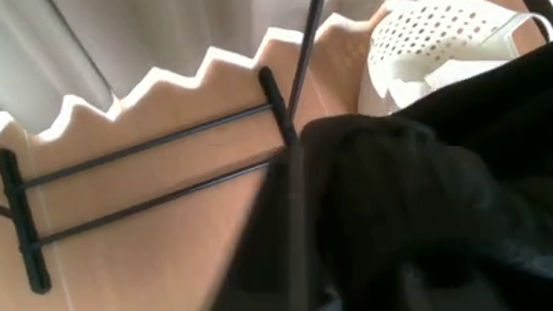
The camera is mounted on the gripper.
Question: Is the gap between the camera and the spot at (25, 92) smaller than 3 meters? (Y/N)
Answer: Y

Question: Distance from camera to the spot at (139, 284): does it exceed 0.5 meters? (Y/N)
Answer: Y

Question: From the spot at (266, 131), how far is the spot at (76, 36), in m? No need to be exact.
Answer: 0.56

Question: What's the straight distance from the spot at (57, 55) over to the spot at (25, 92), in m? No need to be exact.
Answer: 0.16

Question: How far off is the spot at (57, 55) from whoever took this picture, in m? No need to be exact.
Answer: 1.06

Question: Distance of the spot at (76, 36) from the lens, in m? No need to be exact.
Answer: 1.00

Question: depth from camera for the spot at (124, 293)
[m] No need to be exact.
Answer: 1.18

